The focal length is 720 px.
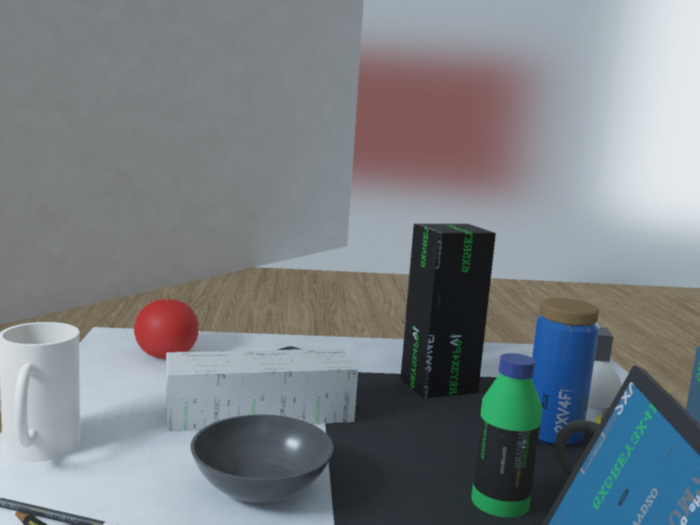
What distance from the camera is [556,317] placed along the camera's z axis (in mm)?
749

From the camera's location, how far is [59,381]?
665mm

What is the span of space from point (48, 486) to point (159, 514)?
109mm

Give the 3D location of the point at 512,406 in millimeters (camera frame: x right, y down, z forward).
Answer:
(138, 122, 613)

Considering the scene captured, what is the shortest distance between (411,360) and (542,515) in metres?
0.300

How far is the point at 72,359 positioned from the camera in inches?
26.58

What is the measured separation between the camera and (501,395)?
61.9 cm

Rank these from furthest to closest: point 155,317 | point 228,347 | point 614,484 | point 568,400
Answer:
point 228,347
point 155,317
point 568,400
point 614,484

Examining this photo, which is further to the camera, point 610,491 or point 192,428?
point 192,428

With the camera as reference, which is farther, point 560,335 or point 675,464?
point 560,335

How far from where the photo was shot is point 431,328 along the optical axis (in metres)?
0.860

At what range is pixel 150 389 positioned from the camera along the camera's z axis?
0.851 metres

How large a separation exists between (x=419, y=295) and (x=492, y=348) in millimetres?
258

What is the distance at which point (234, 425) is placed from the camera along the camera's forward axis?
69.5cm

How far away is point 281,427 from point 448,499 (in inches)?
6.78

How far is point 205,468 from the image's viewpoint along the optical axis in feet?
1.975

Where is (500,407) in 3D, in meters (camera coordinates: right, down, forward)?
(0.129, 0.123, 0.616)
